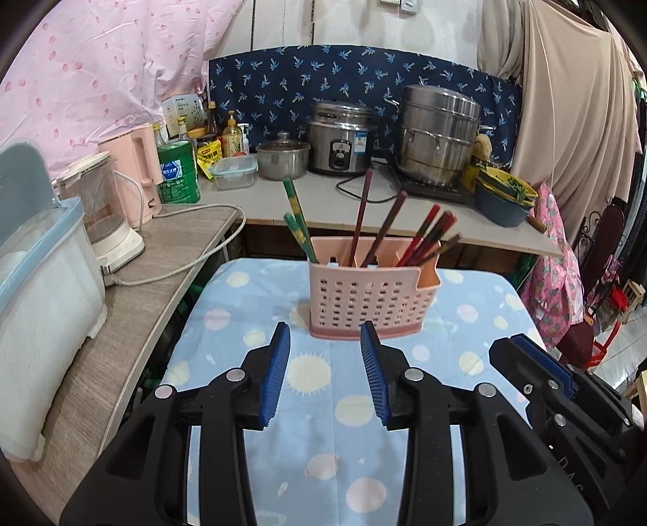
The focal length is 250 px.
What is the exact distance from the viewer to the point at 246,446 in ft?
0.766

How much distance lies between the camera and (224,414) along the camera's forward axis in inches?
2.28

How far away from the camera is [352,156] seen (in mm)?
783

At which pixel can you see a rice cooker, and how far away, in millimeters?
[342,144], 751 millimeters

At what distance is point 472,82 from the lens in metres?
0.739

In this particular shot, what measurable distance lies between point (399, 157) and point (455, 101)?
28.4 cm

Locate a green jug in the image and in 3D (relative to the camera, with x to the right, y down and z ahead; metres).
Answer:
(178, 172), at (-0.395, -0.243, 0.558)

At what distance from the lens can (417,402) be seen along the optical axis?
6.4 centimetres

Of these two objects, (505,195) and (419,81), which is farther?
(419,81)

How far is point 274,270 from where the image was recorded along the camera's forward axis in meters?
0.500

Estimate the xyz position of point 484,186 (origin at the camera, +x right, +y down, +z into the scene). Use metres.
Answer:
(0.518, -0.247, 0.659)

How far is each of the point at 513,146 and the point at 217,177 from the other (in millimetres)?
1223

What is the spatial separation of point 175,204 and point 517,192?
0.990m

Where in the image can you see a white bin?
[37, 304]

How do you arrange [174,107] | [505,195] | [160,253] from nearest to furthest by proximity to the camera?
[160,253]
[505,195]
[174,107]

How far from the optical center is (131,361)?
0.240m

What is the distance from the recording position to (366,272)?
0.290 meters

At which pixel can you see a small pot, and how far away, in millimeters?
[283, 160], 750 millimeters

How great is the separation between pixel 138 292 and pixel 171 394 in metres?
0.383

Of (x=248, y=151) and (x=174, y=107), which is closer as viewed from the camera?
(x=174, y=107)

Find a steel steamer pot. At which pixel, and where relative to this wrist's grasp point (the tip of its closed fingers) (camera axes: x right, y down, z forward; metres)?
(439, 134), offset (0.344, -0.418, 0.485)

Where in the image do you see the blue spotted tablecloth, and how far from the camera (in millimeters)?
[324,413], 278 millimeters

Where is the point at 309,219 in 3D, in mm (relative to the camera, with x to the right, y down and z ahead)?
(-37, -106, 600)
